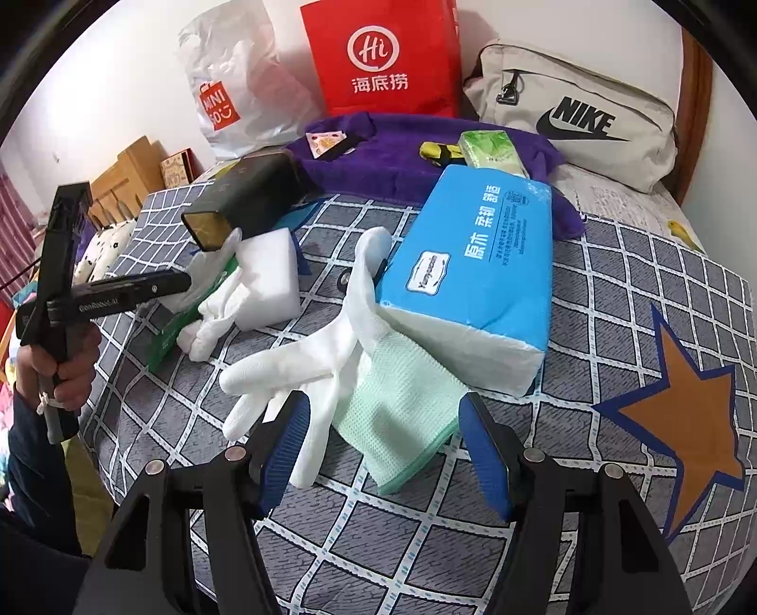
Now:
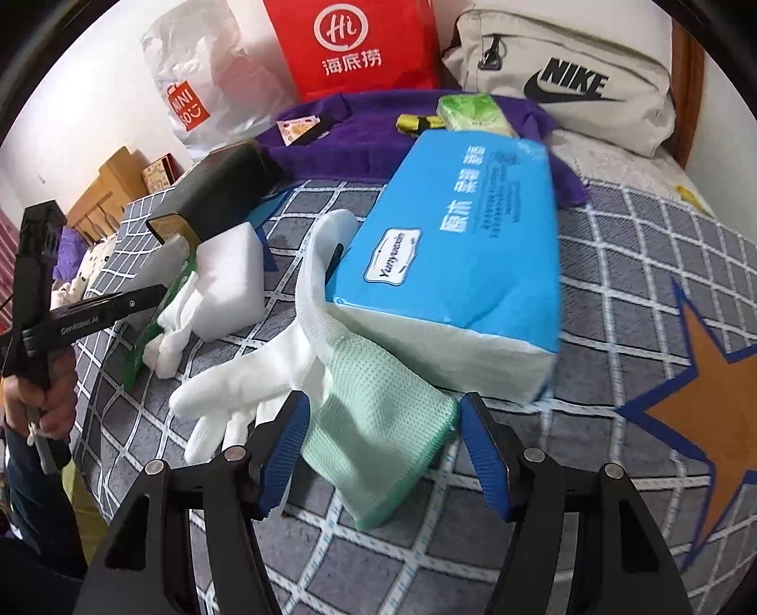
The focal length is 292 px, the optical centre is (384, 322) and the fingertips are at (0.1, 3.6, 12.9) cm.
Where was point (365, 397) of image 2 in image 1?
[398, 383]
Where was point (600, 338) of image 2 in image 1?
[583, 350]
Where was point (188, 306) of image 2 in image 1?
[234, 298]
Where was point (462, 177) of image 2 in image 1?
[481, 212]
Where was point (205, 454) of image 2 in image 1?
[242, 429]
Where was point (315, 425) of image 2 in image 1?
[352, 403]
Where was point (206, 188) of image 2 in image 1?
[245, 192]
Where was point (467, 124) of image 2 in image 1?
[485, 159]
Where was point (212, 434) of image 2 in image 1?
[252, 411]
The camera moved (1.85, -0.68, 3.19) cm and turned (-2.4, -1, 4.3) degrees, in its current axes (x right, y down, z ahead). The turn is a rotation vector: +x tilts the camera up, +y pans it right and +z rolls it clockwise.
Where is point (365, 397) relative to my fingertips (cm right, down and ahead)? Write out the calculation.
Match in image 1: (398, 383)
Lens distortion: small
Without the rotation = (398, 383) rotated by (2.4, 1, -4.3) degrees = (407, 369)
Parallax in x = 407 - 365 = 42 px
Pixels from centre = 407 - 384 = 23 px
Depth = (focal length * move right - pixels from centre * move ahead) / parallax = (292 * 1.85 - 23 * 3.19) / 42 = (540.2 - 73.37) / 42 = 466.83 / 42 = 11.1 cm
Right of the camera ~ -0.7 cm
Down from the camera ~ 3.0 cm
From the fingertips = (right, down, depth) - fingertips = (-0.7, 3.0, 11.1) - (0.1, 3.6, 12.9) = (-0.8, -0.6, -1.8) cm
If I closed now, would that point be between the fingertips? maybe
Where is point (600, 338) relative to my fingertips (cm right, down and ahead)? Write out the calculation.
Match in image 1: (583, 350)
Lens distortion: large, but it mostly cancels out here
Without the rotation = (583, 350) rotated by (2.4, 1, -4.3) degrees = (591, 323)
Parallax in y = 323 - 338 = -15 px
Pixels from centre = 323 - 322 = 1 px
Depth = (focal length * move down - pixels from centre * move ahead) / parallax = (292 * (-0.68) - 1 * 3.19) / (-15) = (-198.56 - 3.19) / (-15) = -201.75 / (-15) = 13.4 cm
Right of the camera ~ 12.4 cm
Down from the camera ~ 1.0 cm
From the fingertips = (right, down, depth) - fingertips = (12.4, 1.0, 13.4) - (0.1, 3.6, 12.9) = (12.3, -2.6, 0.5) cm
If I closed now, would that point be between the fingertips? no
